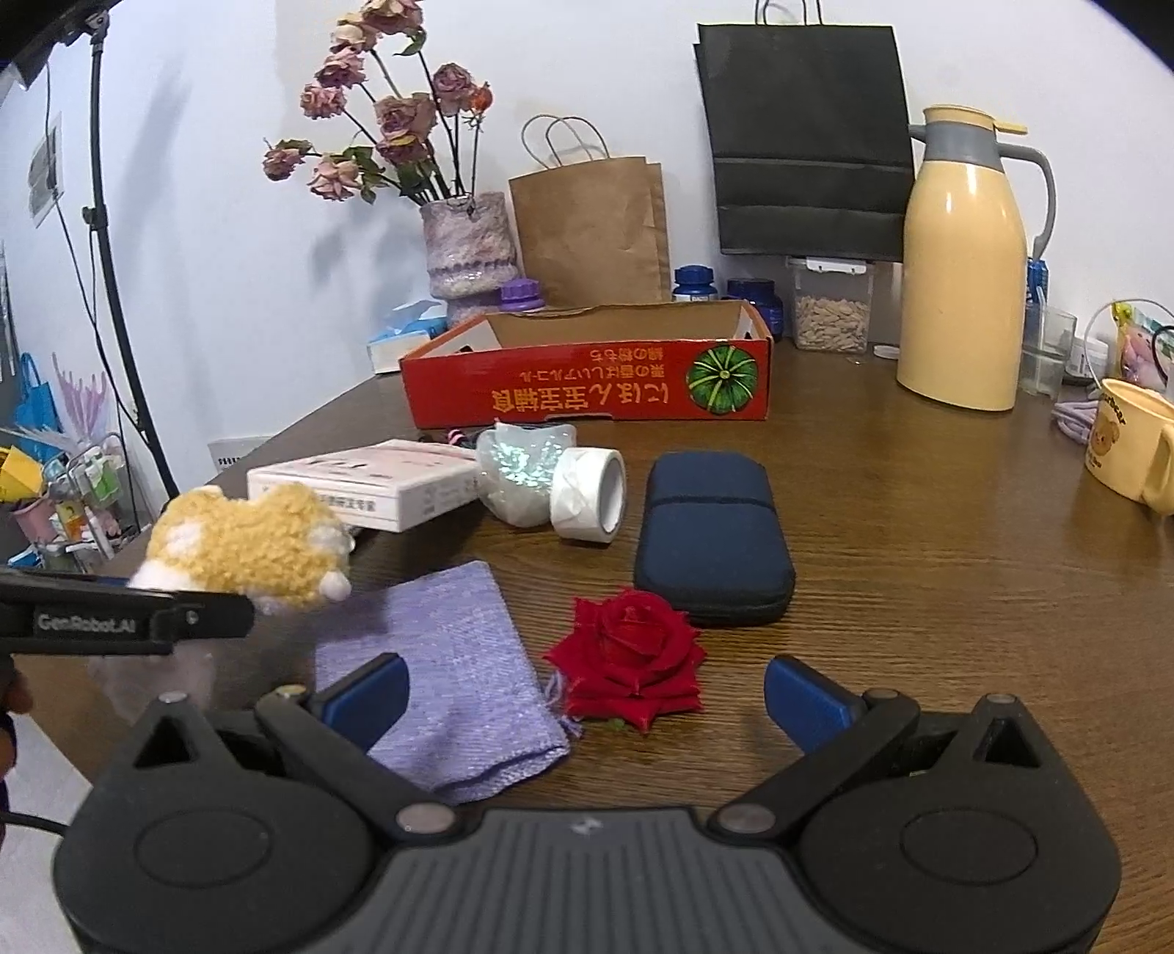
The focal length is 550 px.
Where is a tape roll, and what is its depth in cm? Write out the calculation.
Pixel: (590, 494)
Edges: (584, 542), (591, 447)
Span in pixels = √((591 - 584)² + (542 - 447)²) = 95 px
Real span ≈ 5.1 cm
Depth = focal length · real span / span in pixels = 550 · 5.1 / 95 = 29.5 cm
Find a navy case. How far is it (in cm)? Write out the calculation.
Pixel: (712, 536)
Edges: (638, 539), (784, 539)
Span in pixels = 784 - 638 = 146 px
Real span ≈ 7.1 cm
Depth = focal length · real span / span in pixels = 550 · 7.1 / 146 = 26.7 cm
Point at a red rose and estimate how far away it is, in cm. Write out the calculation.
Pixel: (625, 654)
Edges: (565, 682), (698, 631)
Span in pixels = √((698 - 565)² + (682 - 631)²) = 142 px
Real span ≈ 5.2 cm
Depth = focal length · real span / span in pixels = 550 · 5.2 / 142 = 20.1 cm
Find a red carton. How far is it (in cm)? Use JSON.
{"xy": [587, 382], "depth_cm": 45.2}
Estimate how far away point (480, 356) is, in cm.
45.2
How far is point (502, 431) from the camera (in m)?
0.30
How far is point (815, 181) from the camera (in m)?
0.52
